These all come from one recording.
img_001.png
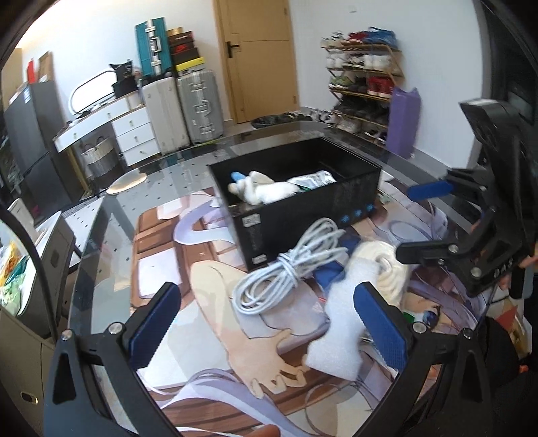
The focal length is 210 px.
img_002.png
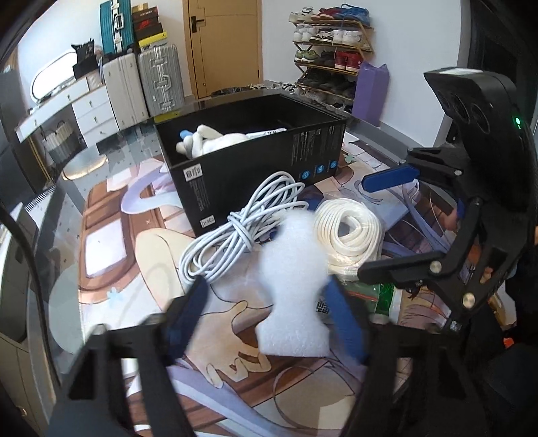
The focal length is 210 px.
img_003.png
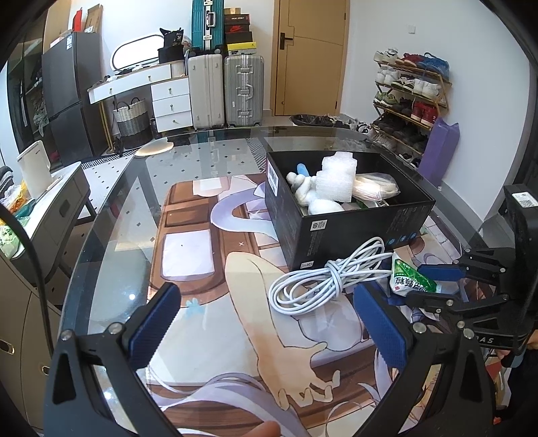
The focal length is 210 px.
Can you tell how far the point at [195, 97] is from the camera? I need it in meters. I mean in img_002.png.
1.960 m
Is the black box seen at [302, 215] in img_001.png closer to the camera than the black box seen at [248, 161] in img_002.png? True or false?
false
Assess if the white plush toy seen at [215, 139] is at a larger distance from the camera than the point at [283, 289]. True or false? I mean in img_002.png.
true
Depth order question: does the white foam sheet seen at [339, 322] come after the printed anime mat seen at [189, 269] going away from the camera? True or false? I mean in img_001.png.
false
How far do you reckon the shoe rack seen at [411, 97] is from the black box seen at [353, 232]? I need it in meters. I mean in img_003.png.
1.827 m
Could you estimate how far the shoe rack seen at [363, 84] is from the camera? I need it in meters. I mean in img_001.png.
1.263 m
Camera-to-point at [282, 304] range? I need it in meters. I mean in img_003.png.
0.172 m
